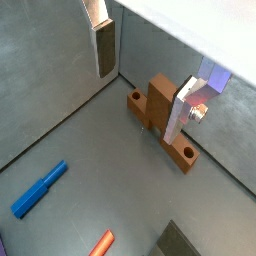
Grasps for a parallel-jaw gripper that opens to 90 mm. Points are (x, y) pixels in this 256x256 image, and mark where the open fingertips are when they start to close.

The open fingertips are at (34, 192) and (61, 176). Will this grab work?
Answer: No

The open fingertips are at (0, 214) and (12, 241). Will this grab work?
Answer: No

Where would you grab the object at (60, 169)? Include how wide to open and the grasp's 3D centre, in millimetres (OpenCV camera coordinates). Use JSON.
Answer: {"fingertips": [[46, 172], [47, 200]], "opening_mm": 42, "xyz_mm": [-145, 79, 291]}

